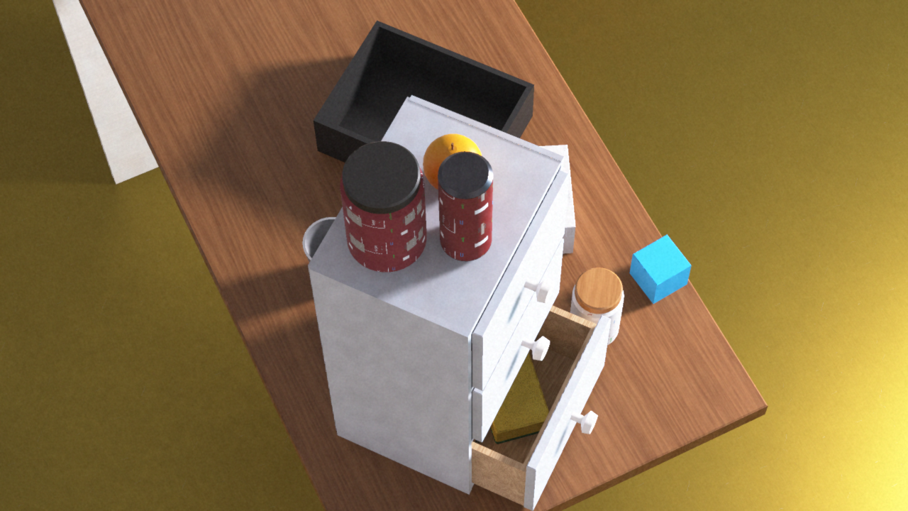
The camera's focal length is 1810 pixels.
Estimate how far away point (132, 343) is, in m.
3.288
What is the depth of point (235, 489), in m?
3.152
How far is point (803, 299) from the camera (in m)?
3.317
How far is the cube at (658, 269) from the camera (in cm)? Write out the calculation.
Actual span ~ 6.8 cm
Opposite edges: (637, 282), (683, 255)
Apparent span = sqrt((683 - 637)**2 + (282 - 255)**2) = 53 px
Depth = focal length * actual span / apparent span = 1810 * 6.8 / 53 = 232.2 cm
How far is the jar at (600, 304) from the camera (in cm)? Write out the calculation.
Actual span ~ 6.1 cm
Opposite edges: (571, 300), (621, 308)
Apparent span = sqrt((621 - 571)**2 + (308 - 300)**2) = 51 px
Depth = focal length * actual span / apparent span = 1810 * 6.1 / 51 = 216.5 cm
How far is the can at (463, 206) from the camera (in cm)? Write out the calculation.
Actual span ~ 5.1 cm
Opposite edges: (439, 206), (491, 206)
Apparent span = 491 - 439 = 52 px
Depth = focal length * actual span / apparent span = 1810 * 5.1 / 52 = 177.5 cm
